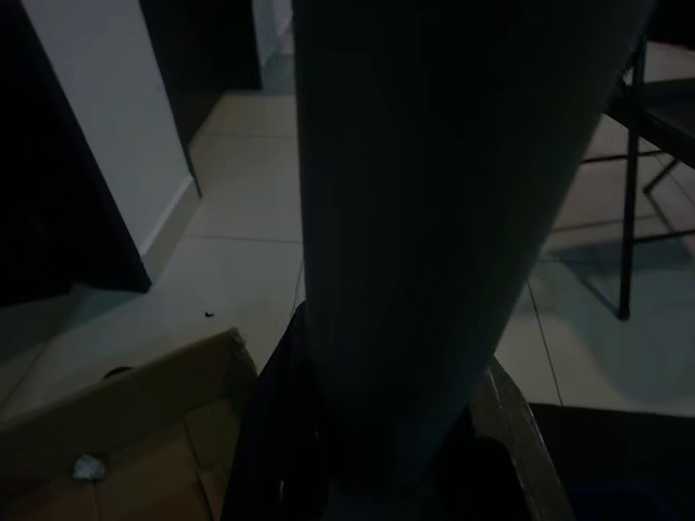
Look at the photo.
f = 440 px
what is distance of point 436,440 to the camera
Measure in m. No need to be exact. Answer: 0.07m
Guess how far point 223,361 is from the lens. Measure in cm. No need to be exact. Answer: 74cm
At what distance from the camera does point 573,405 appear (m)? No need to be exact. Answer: 0.84m
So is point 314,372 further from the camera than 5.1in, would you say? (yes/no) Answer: No
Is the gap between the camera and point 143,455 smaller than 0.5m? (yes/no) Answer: No
